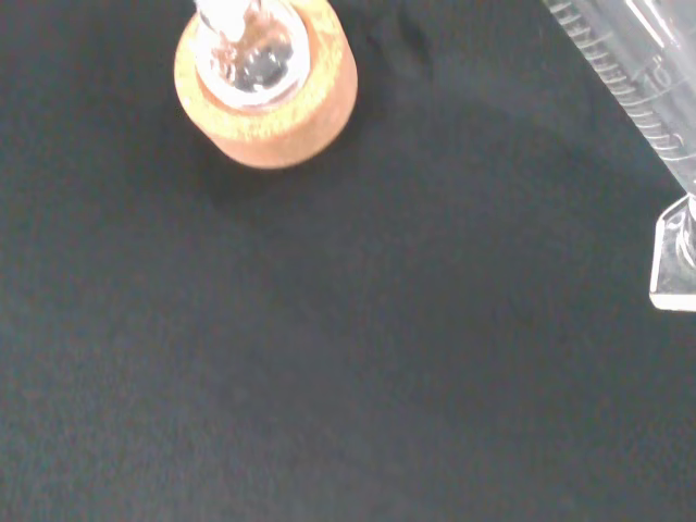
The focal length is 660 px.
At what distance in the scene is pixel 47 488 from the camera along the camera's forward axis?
11.79 inches

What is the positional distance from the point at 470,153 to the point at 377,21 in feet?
0.275

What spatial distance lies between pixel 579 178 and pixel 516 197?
0.027 metres

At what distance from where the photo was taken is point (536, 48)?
30.4 centimetres

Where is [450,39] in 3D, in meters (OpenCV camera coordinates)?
(0.047, -0.105, 0.314)

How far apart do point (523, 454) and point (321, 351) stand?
0.303ft

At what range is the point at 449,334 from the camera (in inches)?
11.03

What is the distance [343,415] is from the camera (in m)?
0.281

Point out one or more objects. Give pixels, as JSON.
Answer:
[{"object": "marked cylinder", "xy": [637, 83]}]

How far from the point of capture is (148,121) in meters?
0.337

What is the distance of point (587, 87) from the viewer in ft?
0.966

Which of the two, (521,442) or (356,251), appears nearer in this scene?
(521,442)

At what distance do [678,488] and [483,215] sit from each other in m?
0.129

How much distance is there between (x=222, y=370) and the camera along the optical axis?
0.297 m

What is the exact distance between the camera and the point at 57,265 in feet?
1.073

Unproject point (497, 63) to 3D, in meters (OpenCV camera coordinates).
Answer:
(0.067, -0.091, 0.306)

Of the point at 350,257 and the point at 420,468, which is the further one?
the point at 350,257
